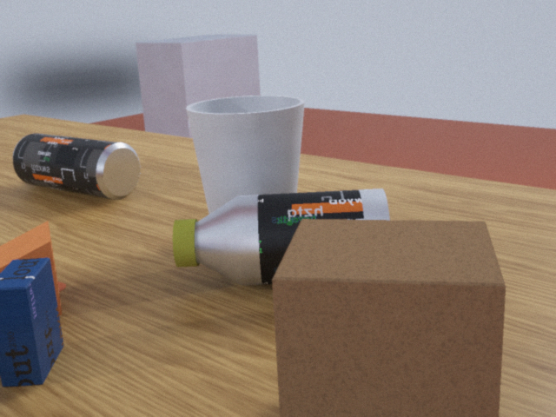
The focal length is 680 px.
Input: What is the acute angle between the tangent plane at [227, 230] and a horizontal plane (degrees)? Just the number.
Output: 61
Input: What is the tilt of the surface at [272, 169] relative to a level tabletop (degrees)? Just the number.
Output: 83
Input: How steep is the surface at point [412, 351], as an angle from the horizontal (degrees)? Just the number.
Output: 90
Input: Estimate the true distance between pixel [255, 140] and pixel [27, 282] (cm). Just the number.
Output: 19
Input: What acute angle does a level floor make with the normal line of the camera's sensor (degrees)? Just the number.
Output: 17
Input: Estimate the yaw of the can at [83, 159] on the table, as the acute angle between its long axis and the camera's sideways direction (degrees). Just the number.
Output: 35
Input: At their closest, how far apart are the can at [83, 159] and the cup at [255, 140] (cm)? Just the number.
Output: 14
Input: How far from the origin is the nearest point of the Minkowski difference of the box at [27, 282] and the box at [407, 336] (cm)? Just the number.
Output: 13
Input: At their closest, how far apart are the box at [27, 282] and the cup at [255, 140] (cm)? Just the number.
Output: 15
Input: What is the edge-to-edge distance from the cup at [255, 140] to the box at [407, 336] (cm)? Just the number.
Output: 16
